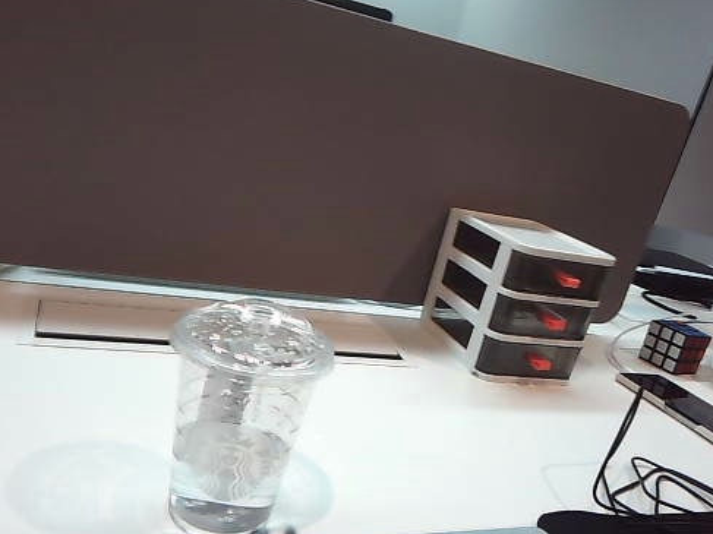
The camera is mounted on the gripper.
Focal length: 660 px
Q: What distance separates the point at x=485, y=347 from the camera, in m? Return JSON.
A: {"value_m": 0.728}
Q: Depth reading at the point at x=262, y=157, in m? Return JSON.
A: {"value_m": 0.730}
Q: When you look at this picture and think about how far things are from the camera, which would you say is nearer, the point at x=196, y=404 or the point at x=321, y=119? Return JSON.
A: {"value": "point at x=196, y=404"}
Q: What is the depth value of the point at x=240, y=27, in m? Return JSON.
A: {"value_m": 0.678}
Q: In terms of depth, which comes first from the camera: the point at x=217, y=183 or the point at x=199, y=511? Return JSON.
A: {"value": "point at x=199, y=511"}
